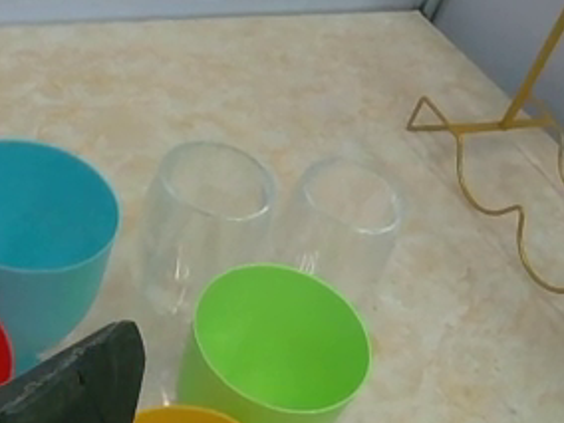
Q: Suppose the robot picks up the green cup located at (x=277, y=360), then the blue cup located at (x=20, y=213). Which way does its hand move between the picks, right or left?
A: left
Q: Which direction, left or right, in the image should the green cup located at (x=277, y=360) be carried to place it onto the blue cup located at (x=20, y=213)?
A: left
